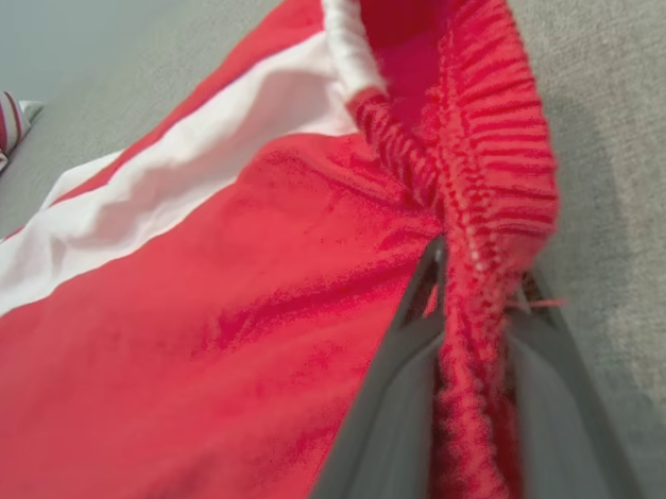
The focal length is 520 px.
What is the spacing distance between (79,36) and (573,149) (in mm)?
833

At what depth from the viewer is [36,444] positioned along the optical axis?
7.41 inches

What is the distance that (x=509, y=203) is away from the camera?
0.082 metres

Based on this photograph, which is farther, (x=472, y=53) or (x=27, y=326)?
(x=27, y=326)

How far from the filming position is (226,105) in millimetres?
134

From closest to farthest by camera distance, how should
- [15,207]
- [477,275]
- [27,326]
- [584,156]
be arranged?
[477,275] → [584,156] → [27,326] → [15,207]

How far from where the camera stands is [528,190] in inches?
3.20

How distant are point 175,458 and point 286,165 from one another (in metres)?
0.071

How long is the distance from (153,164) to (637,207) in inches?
5.06

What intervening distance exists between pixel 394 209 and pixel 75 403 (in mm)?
123

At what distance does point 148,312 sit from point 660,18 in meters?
0.155

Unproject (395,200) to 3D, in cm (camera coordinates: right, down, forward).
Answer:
(1.4, -1.1, 11.3)

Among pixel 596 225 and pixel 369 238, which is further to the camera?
pixel 369 238

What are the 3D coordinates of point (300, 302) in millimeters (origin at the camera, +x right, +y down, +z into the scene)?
(-7, 12, 127)

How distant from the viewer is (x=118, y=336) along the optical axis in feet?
0.560

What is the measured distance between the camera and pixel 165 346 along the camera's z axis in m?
0.157

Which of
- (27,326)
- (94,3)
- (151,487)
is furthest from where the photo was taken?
(94,3)

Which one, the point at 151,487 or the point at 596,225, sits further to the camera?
the point at 151,487

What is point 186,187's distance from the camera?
0.162 m

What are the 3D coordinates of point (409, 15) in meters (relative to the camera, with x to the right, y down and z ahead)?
(0.014, -0.046, 0.098)

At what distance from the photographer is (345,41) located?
0.094 m

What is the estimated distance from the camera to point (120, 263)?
0.190m

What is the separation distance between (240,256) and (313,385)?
42 mm
